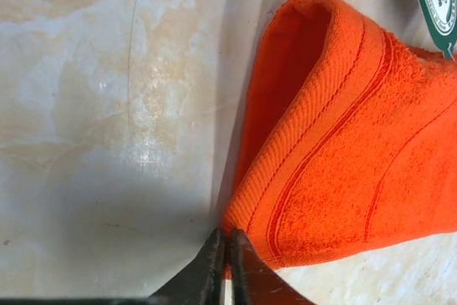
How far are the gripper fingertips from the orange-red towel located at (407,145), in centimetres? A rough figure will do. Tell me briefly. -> 12 cm, roughly.
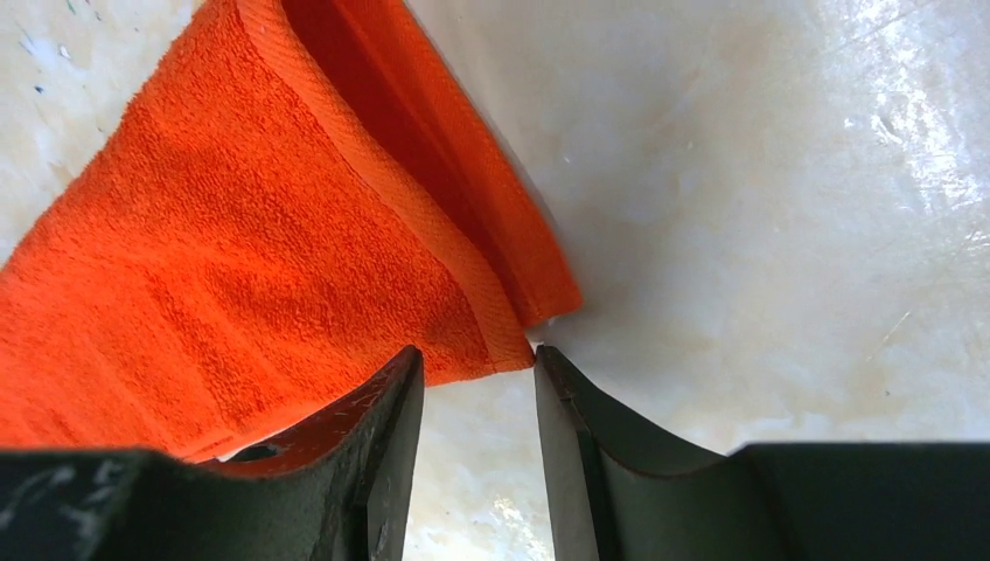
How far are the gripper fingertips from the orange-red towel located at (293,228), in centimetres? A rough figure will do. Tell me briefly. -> 7 cm, roughly.
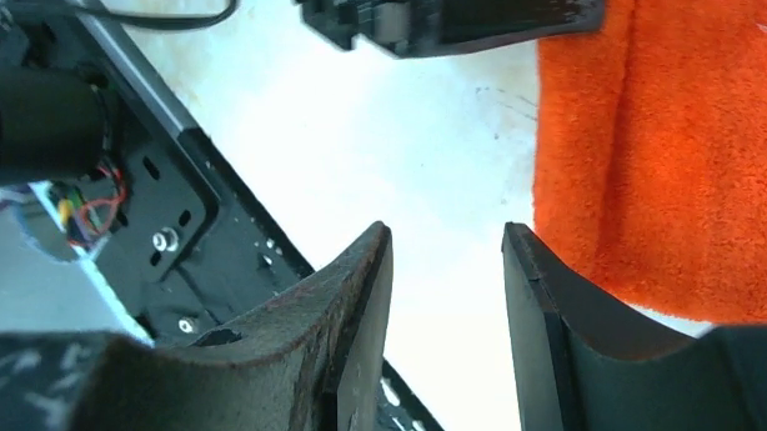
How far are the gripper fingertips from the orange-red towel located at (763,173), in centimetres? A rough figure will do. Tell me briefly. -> 11 cm, roughly.
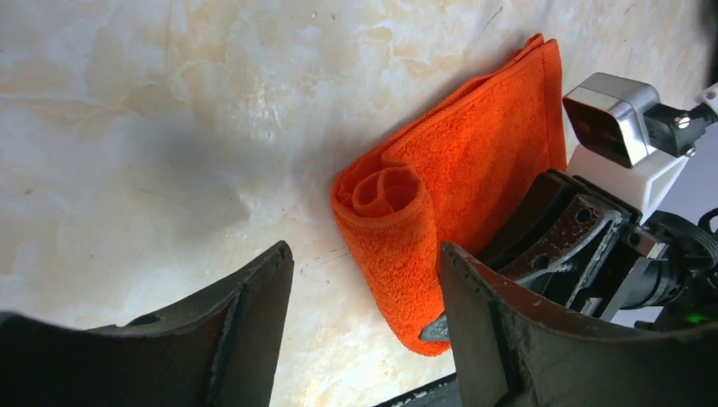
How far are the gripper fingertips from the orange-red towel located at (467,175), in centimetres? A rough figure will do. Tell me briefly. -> 11 cm, roughly.
